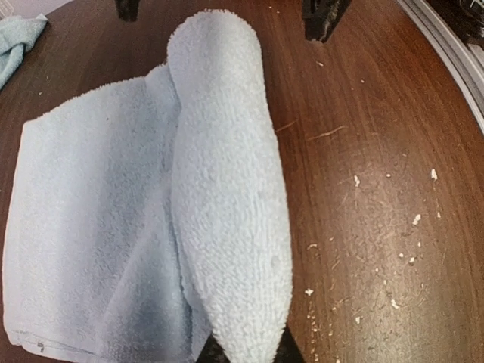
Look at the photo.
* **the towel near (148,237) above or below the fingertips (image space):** Above
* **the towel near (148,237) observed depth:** 10.7 cm
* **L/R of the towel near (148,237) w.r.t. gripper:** Left
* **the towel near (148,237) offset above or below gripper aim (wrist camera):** Up: 2.3 cm
